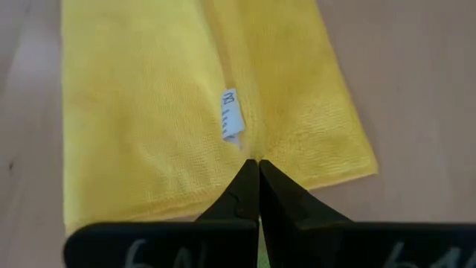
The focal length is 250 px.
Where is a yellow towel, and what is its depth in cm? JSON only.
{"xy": [159, 52], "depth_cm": 18.1}
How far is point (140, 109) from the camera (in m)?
0.17
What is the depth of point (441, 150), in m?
0.14
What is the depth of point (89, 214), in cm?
15.2
